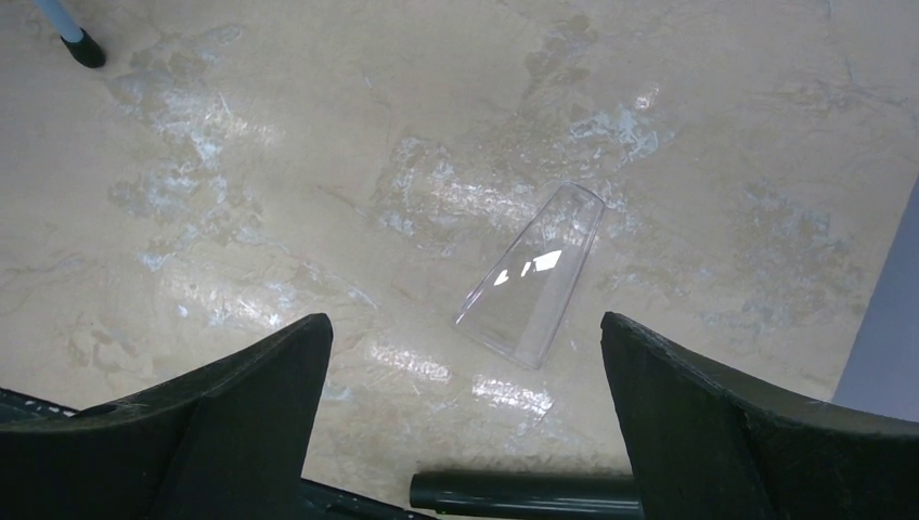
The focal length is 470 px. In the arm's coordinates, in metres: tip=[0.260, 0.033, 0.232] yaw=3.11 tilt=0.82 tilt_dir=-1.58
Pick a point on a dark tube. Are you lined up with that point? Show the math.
Dark tube: at (474, 493)
Going straight down, the gripper lands at: (473, 301)
Offset right in the picture ≈ 0.000 m
Offset up in the picture ≈ -0.147 m
Picture right, in the arm's axes = (cos(yaw), sin(yaw)) = (cos(3.11), sin(3.11)) = (-1.000, 0.032)
Picture up, in the arm's axes = (-sin(yaw), cos(yaw)) = (-0.032, -1.000)
Move = offset right · picture right + offset up · picture up = 0.000 · (-1.000, 0.032) + (-0.147) · (-0.032, -1.000) = (0.005, 0.147) m
Target = tip + move = (0.260, 0.033) + (0.005, 0.147) = (0.265, 0.180) m
Distance to move = √(0.005² + 0.147²) = 0.147 m
Lined up (within 0.02 m)? 0.147 ≥ 0.02, so no
